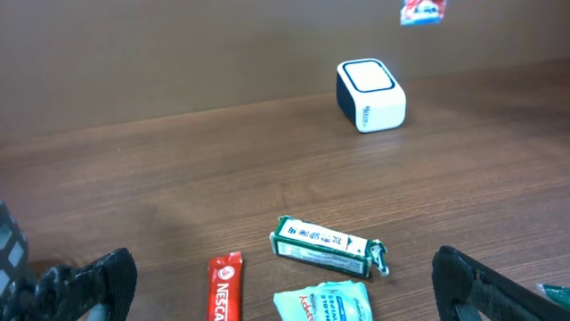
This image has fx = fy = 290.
Q: For this photo, is the surface at 411,216 or the surface at 41,131 closer to the camera?
A: the surface at 411,216
Q: Say the depth of the surface at 97,70. A rough figure will do.
A: 20in
Q: Estimate how far from the lens the surface at 78,56 is. A rough figure will do.
A: 20in
